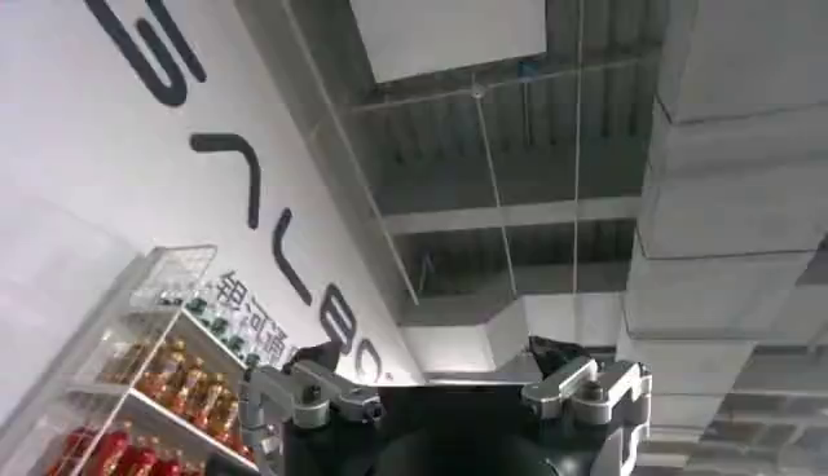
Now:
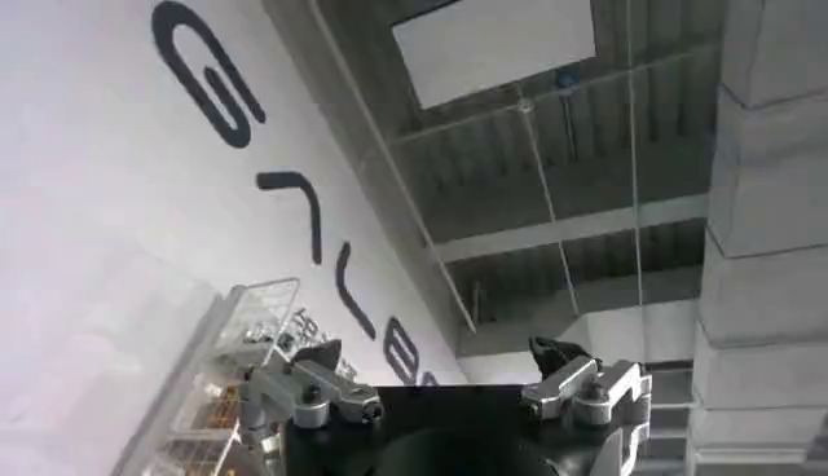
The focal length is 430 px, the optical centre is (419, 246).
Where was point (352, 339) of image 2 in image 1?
[286, 303]
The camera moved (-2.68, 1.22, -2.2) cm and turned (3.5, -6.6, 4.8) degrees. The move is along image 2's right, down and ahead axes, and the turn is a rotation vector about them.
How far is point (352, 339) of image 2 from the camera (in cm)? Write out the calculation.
Match in image 1: (286, 303)
Lens distortion: small
With the camera's turn undone = (286, 303) rotated by (-3.5, 6.6, -4.8) degrees = (344, 337)
Shift in x = 344 − 352 = -8 px, too small to triangulate
Depth by eye ≈ 214.9 cm
